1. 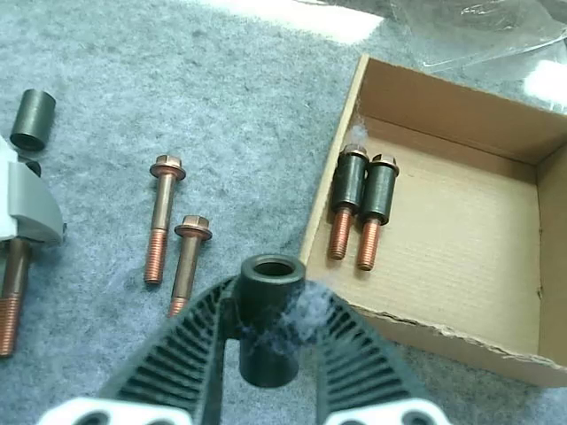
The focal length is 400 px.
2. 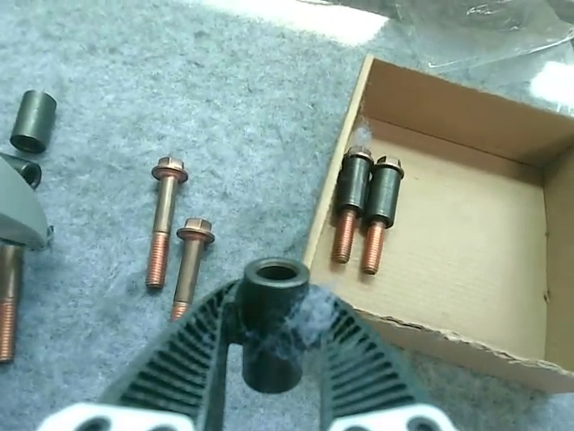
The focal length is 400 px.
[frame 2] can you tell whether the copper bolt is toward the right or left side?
left

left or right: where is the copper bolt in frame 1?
left

